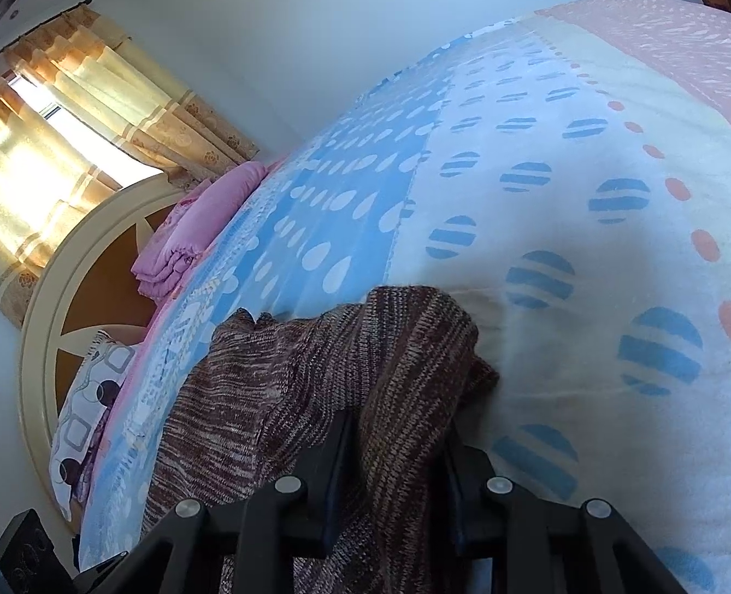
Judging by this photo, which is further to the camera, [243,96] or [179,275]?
[243,96]

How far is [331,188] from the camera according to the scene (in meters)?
0.399

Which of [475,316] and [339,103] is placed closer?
[475,316]

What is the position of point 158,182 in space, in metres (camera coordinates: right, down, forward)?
(-0.976, -0.563, 1.297)

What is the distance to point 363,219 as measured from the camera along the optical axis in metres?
0.253

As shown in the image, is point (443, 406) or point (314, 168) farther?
point (314, 168)

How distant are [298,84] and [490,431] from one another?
2.337m

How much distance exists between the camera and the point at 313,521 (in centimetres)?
6.0

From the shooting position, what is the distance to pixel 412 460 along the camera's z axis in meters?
0.080

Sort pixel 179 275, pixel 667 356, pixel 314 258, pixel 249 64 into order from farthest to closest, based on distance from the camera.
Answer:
pixel 249 64 → pixel 179 275 → pixel 314 258 → pixel 667 356

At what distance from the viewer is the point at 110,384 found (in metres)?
0.751

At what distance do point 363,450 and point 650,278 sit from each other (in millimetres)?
109

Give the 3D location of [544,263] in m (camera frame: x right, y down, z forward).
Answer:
(0.071, -0.015, 0.120)

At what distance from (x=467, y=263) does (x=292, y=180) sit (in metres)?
0.555

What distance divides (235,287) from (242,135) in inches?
66.42

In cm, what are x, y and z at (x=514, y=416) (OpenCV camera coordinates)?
(4.7, 3.7, 9.3)

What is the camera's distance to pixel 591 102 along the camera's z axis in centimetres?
16.2

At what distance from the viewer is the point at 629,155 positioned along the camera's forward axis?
11.7 centimetres

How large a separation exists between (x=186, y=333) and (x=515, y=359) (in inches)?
19.81

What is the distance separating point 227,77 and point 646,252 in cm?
250.2

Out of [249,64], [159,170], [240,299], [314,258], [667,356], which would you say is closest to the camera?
[667,356]

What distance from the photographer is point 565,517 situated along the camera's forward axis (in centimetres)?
5.3

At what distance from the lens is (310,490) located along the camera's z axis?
6.8 cm
